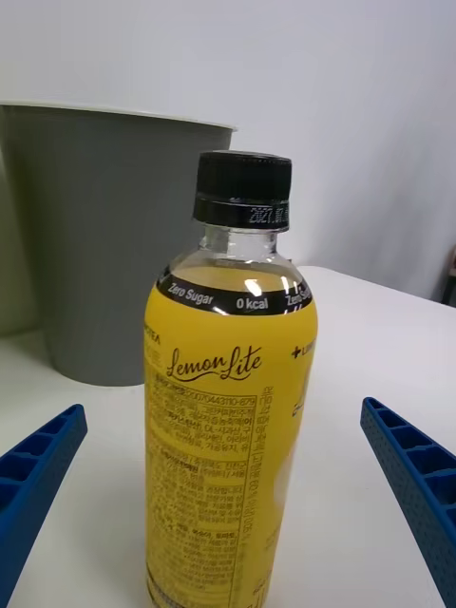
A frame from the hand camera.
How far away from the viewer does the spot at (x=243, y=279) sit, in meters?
It's about 0.114 m away.
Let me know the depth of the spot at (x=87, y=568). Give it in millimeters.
Around 196 mm.
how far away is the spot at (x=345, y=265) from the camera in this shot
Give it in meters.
It's about 0.925 m away.
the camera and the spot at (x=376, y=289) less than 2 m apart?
yes
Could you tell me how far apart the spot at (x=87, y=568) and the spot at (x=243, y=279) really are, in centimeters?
They're about 18.6 cm apart.
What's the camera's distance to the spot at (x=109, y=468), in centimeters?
The camera is 25.9 cm from the spot at (x=109, y=468).
